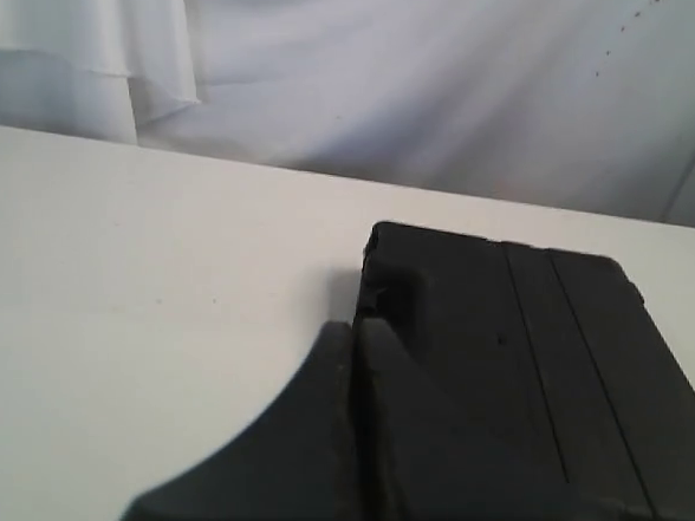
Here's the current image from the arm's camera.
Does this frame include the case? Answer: yes
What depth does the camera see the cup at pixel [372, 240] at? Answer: I don't see the cup anywhere in the frame.
